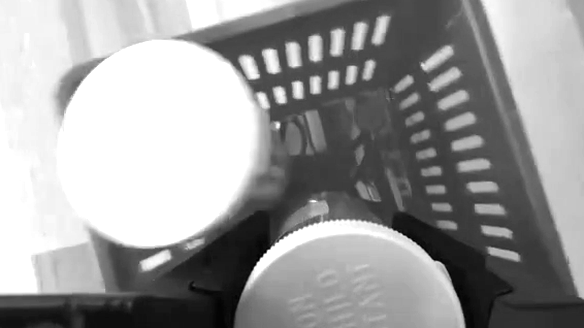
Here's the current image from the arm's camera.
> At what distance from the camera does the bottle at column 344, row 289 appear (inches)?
2.4 inches
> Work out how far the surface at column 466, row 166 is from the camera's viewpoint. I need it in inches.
4.1 inches
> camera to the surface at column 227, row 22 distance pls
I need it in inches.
3.5 inches
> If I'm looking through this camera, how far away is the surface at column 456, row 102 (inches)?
4.0 inches
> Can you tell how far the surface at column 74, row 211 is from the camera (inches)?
5.6 inches
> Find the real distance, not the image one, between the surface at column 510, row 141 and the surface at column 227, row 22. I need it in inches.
3.2 inches
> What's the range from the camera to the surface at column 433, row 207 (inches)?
5.1 inches
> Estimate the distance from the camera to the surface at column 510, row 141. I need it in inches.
3.3 inches
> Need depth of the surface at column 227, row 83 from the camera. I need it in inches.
2.8 inches
